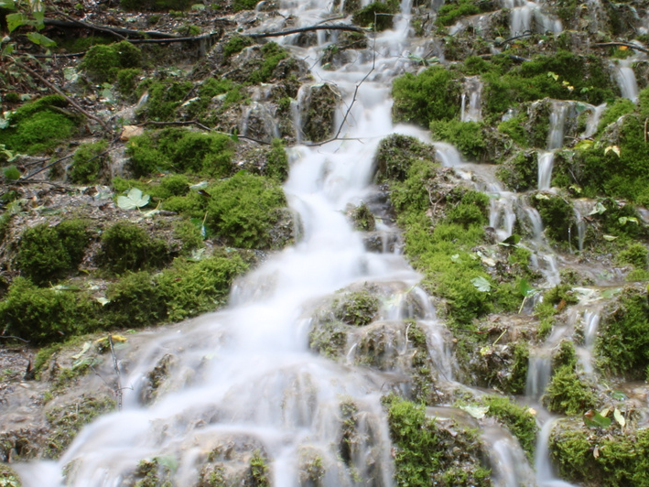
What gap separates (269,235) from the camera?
6.70 metres

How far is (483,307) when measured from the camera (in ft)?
18.6

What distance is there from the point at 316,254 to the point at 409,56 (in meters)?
3.74

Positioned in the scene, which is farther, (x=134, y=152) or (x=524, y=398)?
(x=134, y=152)

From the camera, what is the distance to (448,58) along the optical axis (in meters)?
9.14

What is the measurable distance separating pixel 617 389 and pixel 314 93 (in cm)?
470

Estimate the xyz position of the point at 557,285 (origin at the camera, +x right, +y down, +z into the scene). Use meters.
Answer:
(1.79, 0.32, 5.72)

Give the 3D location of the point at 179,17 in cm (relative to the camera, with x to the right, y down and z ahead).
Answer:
(-189, -302, 1062)

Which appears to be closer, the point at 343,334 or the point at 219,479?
the point at 219,479

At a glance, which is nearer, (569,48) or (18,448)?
(18,448)

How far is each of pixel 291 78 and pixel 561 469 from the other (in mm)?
5589

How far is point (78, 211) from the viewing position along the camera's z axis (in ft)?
22.2

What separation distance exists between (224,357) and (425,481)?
177 cm

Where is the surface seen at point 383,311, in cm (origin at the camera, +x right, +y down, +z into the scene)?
(45, 50, 565)

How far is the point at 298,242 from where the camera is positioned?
6726mm

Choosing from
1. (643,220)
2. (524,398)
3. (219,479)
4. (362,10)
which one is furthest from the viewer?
(362,10)

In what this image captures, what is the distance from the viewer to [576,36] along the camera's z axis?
9.04 meters

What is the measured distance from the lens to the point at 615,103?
7.58m

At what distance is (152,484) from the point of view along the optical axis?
4.32 m

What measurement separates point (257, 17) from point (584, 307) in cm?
686

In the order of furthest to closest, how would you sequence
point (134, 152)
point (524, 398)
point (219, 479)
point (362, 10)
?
point (362, 10), point (134, 152), point (524, 398), point (219, 479)

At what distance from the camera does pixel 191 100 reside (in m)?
8.51

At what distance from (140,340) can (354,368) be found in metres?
1.58
